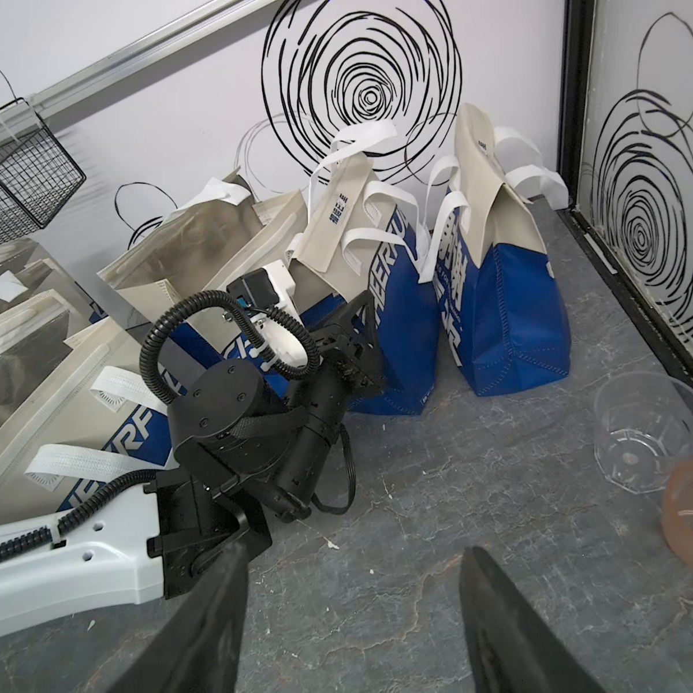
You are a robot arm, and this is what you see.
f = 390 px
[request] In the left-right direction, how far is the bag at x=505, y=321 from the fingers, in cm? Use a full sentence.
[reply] The lateral shift required before the jaws line up with the bag at x=505, y=321 is 16.1 cm to the right.
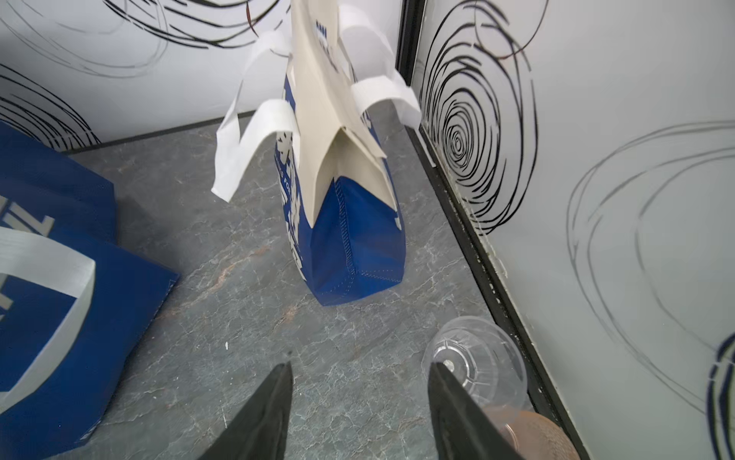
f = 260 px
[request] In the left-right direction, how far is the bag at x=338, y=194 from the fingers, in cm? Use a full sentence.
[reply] The lateral shift required before the jaws line up with the bag at x=338, y=194 is 2.0 cm to the left.
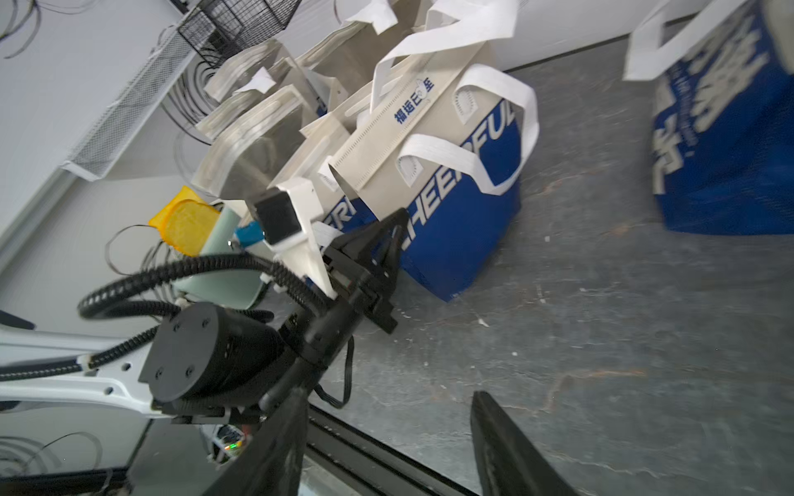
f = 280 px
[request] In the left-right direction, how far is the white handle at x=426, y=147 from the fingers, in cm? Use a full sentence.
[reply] The lateral shift required before the jaws line up with the white handle at x=426, y=147 is 3.1 cm to the right.
